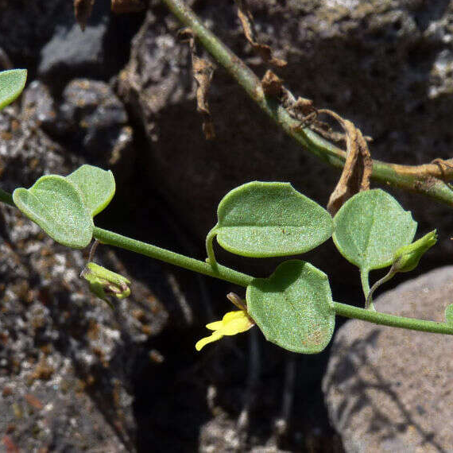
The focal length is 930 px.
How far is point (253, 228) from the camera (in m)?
0.146
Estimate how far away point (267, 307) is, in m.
0.145
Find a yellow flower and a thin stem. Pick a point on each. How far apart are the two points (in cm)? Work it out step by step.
Yellow flower: at (226, 327), depth ≈ 14.8 cm
Thin stem: at (172, 257), depth ≈ 14.1 cm
Difference across the image ≈ 1.4 cm
Depth difference = 14.8 − 14.1 = 0.7 cm
Straight-line distance = √(difference across the image² + depth difference²) = √(1.4² + 0.7²) = 1.6 cm
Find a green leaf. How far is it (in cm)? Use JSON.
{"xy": [271, 221], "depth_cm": 14.6}
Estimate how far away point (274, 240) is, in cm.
14.4
